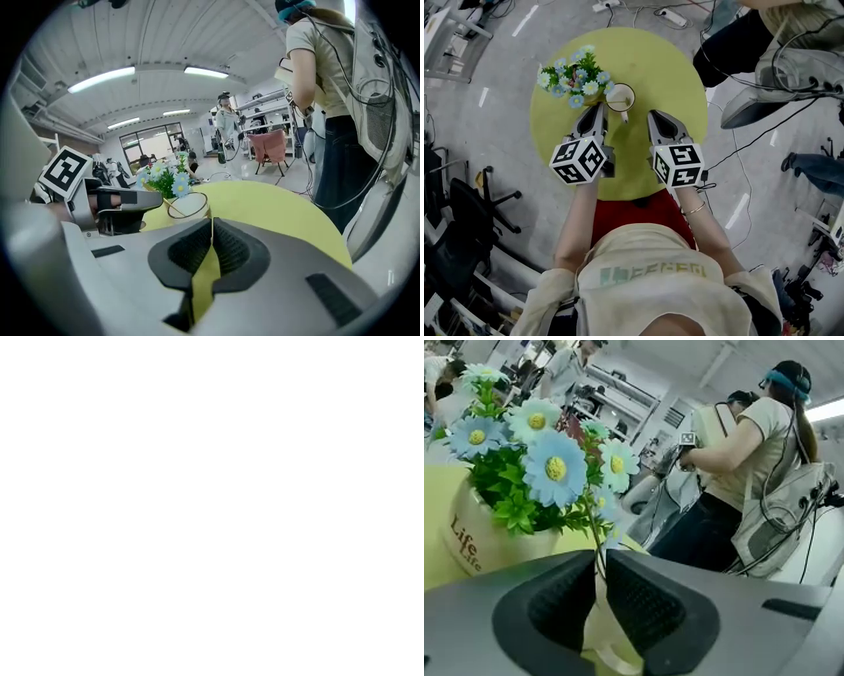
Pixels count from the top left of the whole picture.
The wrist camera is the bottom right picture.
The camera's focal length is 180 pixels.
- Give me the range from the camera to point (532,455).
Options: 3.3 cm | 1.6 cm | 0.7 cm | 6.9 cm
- 6.9 cm
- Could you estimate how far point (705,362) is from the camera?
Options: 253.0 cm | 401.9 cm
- 253.0 cm
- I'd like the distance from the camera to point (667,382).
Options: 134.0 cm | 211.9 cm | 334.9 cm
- 334.9 cm
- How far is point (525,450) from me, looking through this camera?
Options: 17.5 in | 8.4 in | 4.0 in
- 4.0 in
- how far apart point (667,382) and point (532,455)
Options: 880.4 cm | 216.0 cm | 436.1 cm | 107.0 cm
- 436.1 cm
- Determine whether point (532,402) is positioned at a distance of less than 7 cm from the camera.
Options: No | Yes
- No
